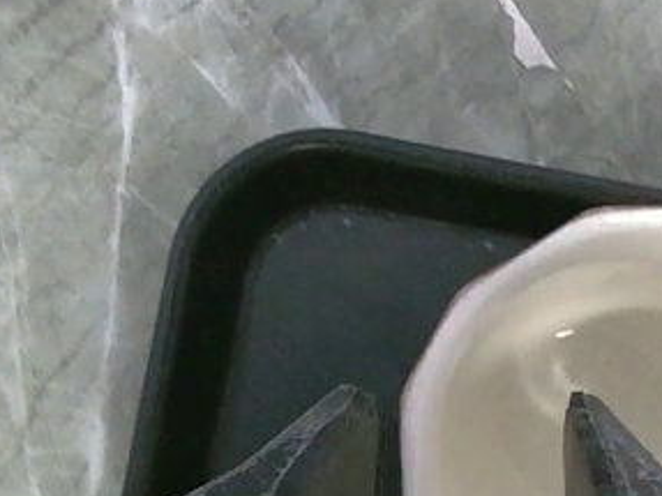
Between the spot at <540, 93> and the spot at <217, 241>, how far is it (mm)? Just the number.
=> 94
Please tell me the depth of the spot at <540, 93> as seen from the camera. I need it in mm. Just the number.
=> 269
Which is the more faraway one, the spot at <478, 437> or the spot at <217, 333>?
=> spot at <217, 333>
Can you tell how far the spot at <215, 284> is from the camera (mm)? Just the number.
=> 262
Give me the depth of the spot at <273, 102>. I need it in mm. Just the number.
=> 278
